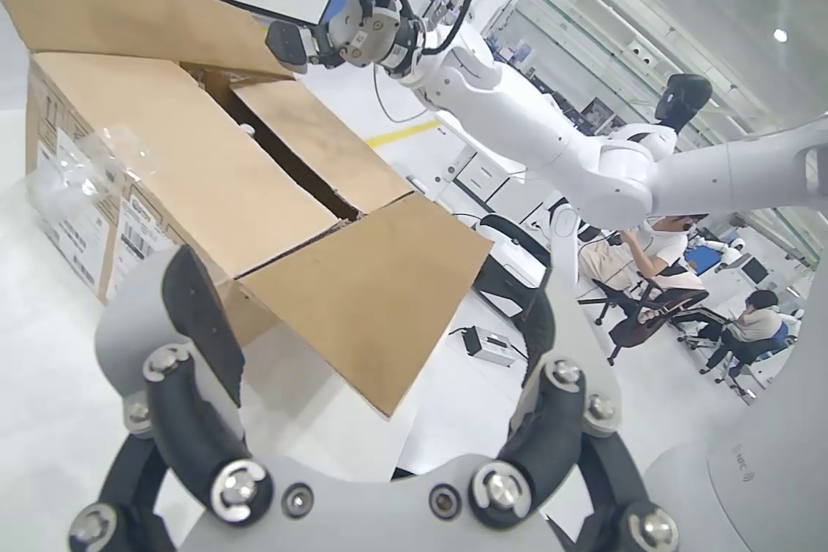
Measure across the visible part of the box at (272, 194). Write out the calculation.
Physical size ≈ 37.9 cm
Endpoints: (29, 97), (474, 276)
Size in the image = √((474 − 29)² + (276 − 97)²) = 480 px
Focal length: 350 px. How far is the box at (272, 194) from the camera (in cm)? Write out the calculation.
Distance from the camera = focal length × physical size / size in the image = 350 × 37.9 / 480 = 27.6 cm
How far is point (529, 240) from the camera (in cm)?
215.3
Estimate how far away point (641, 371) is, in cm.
282.3
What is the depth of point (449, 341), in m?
1.66
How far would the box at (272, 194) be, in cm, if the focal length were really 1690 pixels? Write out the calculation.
Distance from the camera = focal length × physical size / size in the image = 1690 × 37.9 / 480 = 133.4 cm
